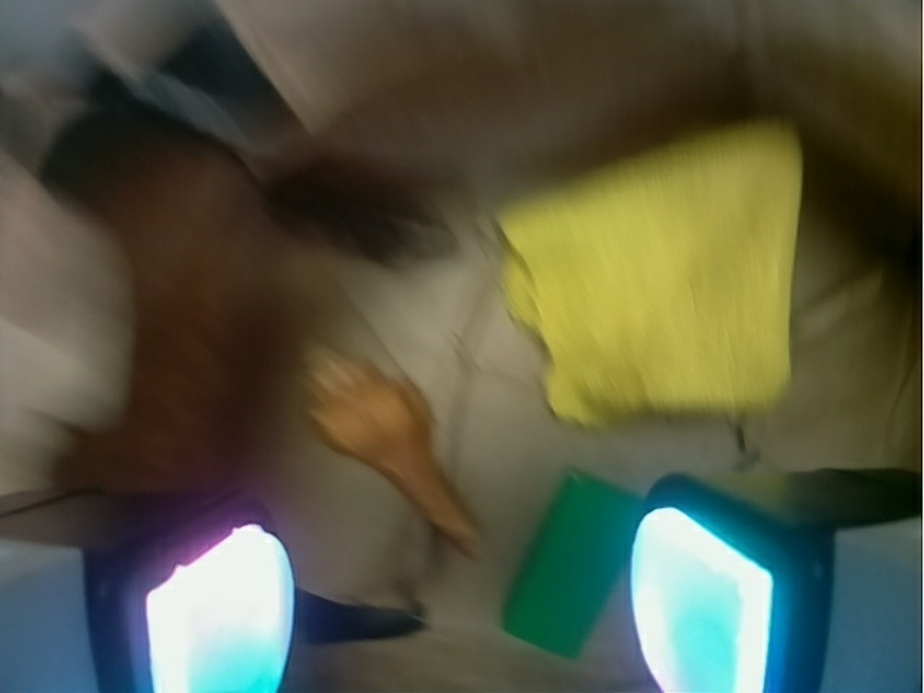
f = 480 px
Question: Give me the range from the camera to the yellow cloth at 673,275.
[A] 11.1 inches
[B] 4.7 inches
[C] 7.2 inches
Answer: [B] 4.7 inches

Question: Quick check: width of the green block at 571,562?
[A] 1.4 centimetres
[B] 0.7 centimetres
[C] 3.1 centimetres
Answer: [C] 3.1 centimetres

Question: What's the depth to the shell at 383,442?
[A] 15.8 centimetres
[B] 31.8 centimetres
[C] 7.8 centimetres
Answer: [A] 15.8 centimetres

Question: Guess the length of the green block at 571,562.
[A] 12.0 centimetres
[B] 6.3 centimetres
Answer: [B] 6.3 centimetres

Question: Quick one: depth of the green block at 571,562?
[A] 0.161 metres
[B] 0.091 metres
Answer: [A] 0.161 metres

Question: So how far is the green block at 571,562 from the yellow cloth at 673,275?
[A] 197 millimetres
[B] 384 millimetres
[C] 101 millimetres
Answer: [C] 101 millimetres

